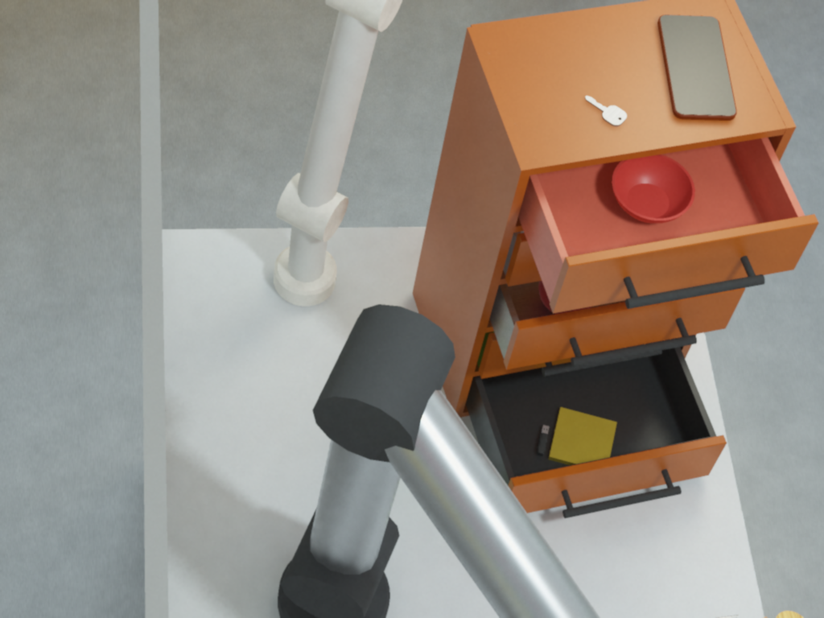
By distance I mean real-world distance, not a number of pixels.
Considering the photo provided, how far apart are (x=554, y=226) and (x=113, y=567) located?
4.226 feet

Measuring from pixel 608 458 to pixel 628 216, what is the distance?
35.8 cm

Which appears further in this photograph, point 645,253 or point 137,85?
point 137,85

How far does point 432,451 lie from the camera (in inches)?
62.88

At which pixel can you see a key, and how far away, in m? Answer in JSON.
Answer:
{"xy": [609, 113], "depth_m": 1.845}

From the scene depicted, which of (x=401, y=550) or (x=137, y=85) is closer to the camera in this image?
(x=401, y=550)

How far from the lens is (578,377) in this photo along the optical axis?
89.83 inches

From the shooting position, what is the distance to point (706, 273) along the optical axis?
1846 mm

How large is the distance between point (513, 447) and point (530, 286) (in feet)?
0.780

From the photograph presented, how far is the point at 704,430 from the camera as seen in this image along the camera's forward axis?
2.188 meters

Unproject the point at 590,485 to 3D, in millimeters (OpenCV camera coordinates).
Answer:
(222, 220, 2147)

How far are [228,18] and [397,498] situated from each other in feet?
5.114

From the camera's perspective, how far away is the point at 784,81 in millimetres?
3529

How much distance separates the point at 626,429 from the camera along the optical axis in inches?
88.49

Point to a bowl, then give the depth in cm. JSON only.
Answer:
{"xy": [653, 188], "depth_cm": 192.6}

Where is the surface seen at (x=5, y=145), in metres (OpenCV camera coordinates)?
(-0.760, -0.306, 3.225)

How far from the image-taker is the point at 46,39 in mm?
3372

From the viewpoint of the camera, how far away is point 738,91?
6.188ft

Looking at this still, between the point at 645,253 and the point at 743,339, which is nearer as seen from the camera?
the point at 645,253
